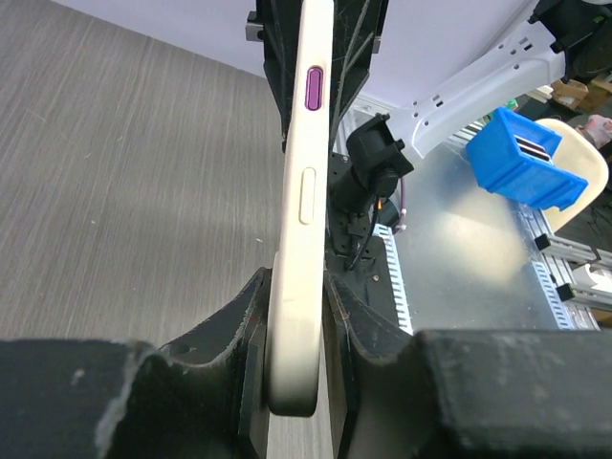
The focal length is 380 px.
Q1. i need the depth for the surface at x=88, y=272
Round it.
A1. Close to 0.38 m.

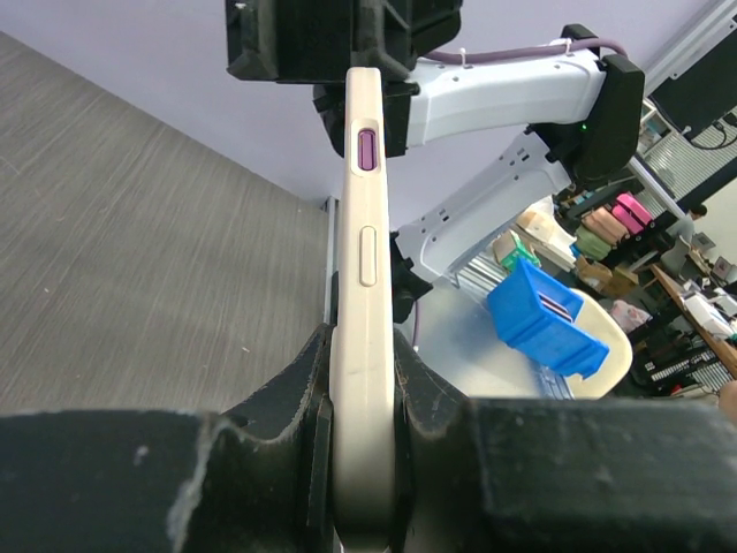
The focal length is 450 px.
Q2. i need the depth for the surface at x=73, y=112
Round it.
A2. Close to 0.58 m.

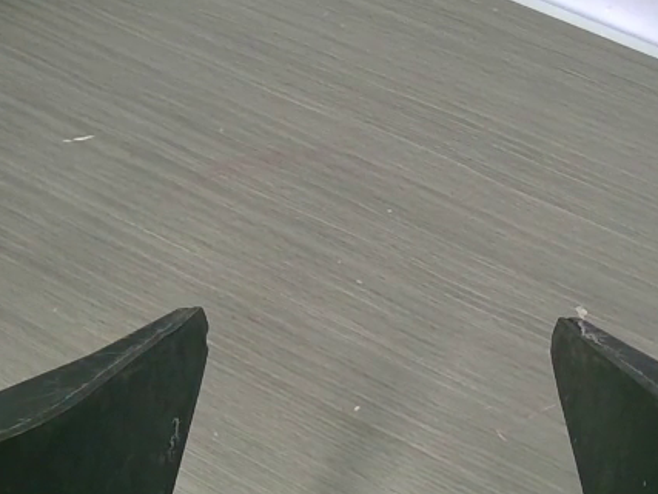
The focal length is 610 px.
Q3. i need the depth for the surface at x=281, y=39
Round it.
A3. Close to 0.55 m.

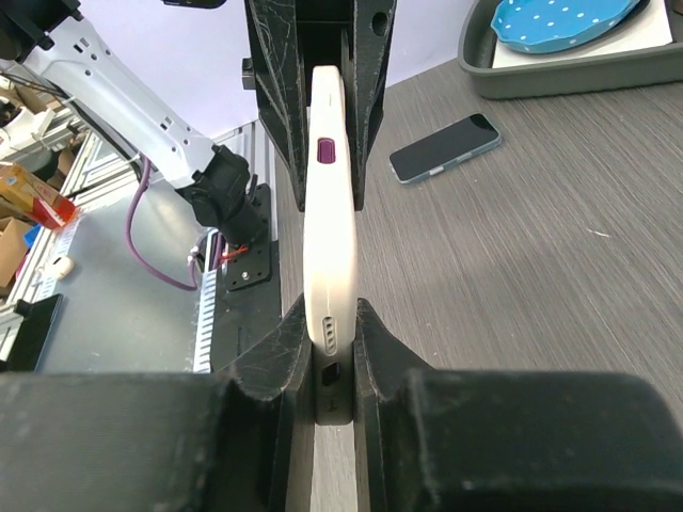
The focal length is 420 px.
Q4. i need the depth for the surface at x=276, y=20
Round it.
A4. Close to 0.18 m.

